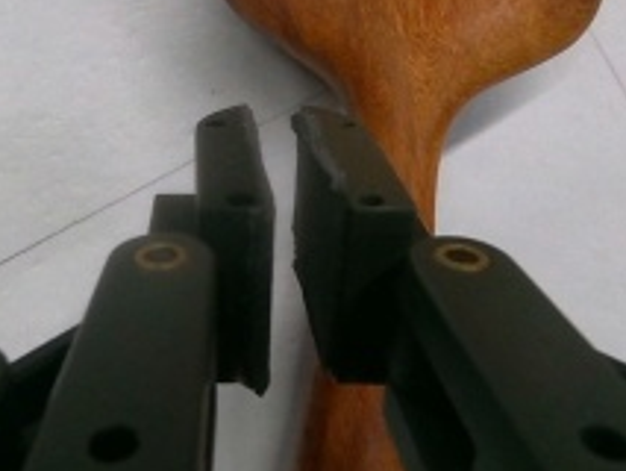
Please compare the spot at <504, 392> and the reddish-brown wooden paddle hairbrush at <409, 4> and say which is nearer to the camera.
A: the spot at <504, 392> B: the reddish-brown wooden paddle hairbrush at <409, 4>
A
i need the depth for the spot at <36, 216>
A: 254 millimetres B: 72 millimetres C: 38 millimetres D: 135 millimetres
D
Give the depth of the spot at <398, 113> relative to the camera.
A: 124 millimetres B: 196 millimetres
A
